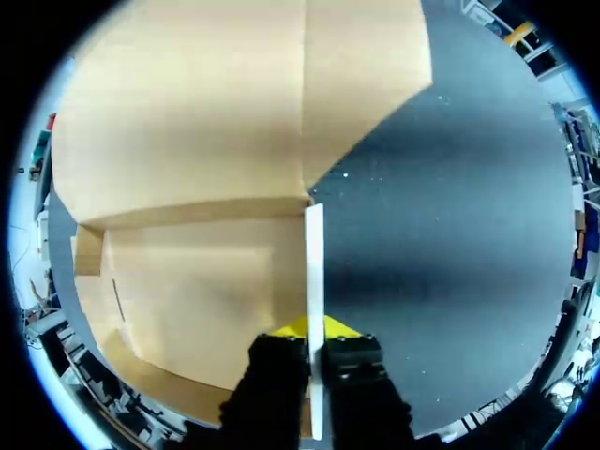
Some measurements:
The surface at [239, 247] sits 10.5 centimetres from the camera.
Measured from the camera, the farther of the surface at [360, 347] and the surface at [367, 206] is the surface at [367, 206].
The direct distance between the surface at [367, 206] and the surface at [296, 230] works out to 4.1 centimetres.
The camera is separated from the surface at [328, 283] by 10.7 centimetres.
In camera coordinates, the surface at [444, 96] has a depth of 9.4 centimetres.
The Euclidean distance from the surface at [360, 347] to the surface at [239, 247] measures 8.1 centimetres.
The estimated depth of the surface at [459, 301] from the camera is 10.7 centimetres.
